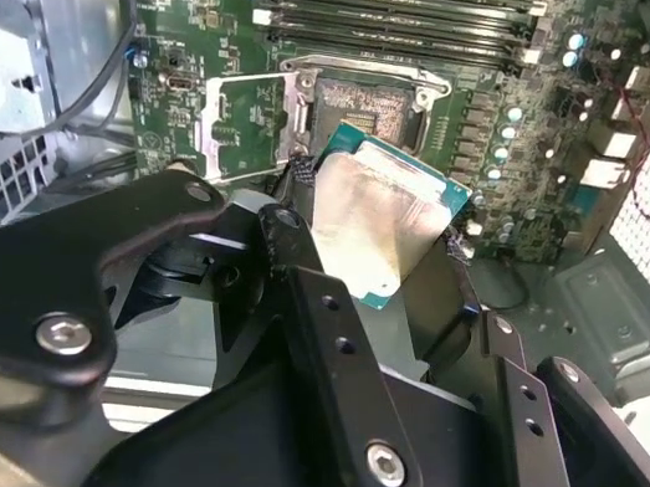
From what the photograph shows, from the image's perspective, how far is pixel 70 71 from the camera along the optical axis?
0.314m

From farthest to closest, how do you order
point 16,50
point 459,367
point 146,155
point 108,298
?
point 146,155
point 16,50
point 459,367
point 108,298

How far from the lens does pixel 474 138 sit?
1.017ft

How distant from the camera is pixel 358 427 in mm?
63

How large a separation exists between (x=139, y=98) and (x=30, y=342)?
0.911 ft

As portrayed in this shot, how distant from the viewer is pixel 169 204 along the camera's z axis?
0.095 m

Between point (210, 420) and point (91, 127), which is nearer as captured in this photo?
point (210, 420)

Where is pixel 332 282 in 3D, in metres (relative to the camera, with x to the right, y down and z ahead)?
(0.001, 0.007, 0.093)

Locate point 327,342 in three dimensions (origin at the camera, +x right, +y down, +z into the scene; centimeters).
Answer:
(0.0, 1.5, 7.6)

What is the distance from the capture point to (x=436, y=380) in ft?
0.380

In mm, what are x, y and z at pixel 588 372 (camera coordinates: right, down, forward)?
(143, 70, 261)

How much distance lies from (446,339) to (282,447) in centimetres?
7.1

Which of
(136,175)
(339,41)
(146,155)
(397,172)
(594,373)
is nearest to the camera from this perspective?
(397,172)

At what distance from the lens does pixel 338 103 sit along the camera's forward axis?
0.299m

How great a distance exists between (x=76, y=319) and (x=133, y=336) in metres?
0.211

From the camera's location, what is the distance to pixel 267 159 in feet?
1.072

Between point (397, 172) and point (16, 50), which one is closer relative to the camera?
point (397, 172)

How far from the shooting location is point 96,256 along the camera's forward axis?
0.075 metres

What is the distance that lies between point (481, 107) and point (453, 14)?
0.058 m

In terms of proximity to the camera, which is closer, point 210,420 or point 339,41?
point 210,420

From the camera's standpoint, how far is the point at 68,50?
30.7 cm

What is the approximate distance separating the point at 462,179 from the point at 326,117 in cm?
9.9
